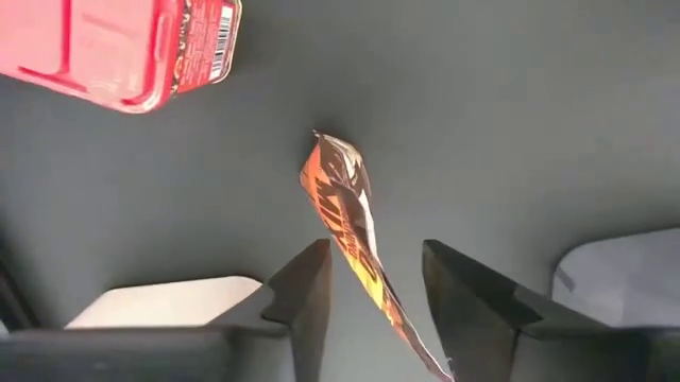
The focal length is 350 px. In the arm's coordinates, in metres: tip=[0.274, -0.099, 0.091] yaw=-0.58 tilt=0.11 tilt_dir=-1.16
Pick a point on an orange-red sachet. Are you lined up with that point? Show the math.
Orange-red sachet: pixel (356, 239)
Where the gripper would land: (365, 225)
Offset right in the image: about -0.003 m
Offset up in the image: about -0.004 m
Image right, in the arm's axes = (cos(yaw), sin(yaw)) = (cos(-0.58), sin(-0.58)) = (0.836, -0.548)
Image up, in the arm's axes = (-sin(yaw), cos(yaw)) = (0.548, 0.836)
Move = offset right * image right + offset up * image up = -0.003 * (0.836, -0.548) + (-0.004) * (0.548, 0.836) = (-0.005, -0.002) m
Goal = tip + move = (0.274, -0.099) + (-0.005, -0.002) = (0.269, -0.101) m
Length of the move = sqrt((-0.005)^2 + (-0.002)^2) = 0.005 m
Lined up (within 0.02 m)? 0.005 < 0.02, so yes
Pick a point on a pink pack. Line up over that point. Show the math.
Pink pack: pixel (121, 48)
Where the gripper would land: (365, 225)
Offset right in the image: about -0.071 m
Offset up in the image: about 0.060 m
Image right, in the arm's axes = (cos(yaw), sin(yaw)) = (cos(-0.58), sin(-0.58)) = (0.836, -0.548)
Image up, in the arm's axes = (-sin(yaw), cos(yaw)) = (0.548, 0.836)
Move = offset right * image right + offset up * image up = -0.071 * (0.836, -0.548) + 0.060 * (0.548, 0.836) = (-0.026, 0.089) m
Goal = tip + move = (0.274, -0.099) + (-0.026, 0.089) = (0.248, -0.010) m
Length of the move = sqrt((-0.026)^2 + 0.089^2) = 0.093 m
Lined up before the move (within 0.02 m)? 0.093 >= 0.02, so no
